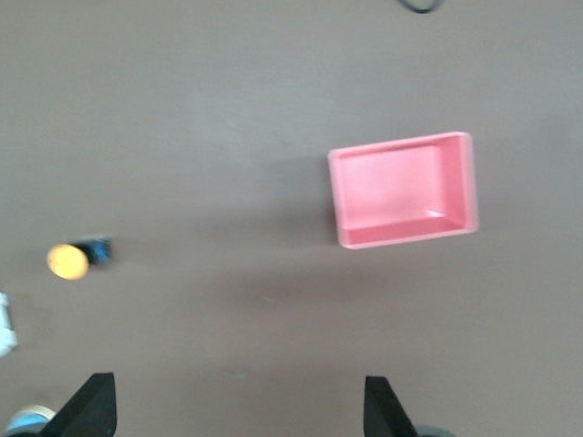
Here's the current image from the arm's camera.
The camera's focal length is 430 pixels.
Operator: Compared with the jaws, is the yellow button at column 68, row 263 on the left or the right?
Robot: left
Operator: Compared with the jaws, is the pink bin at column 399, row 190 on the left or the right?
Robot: right
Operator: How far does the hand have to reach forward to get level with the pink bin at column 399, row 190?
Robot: around 36.8 centimeters
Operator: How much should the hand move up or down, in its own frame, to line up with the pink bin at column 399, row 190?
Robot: up: 7.0 centimeters
